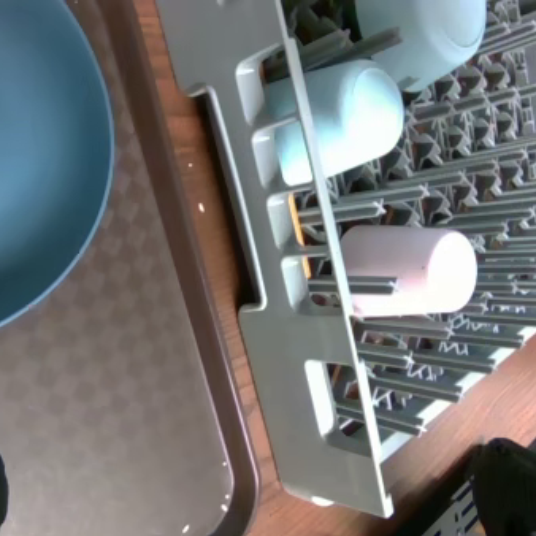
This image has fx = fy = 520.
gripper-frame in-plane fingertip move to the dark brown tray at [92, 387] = 0.086 m left; 0.120 m down
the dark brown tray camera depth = 0.312 m
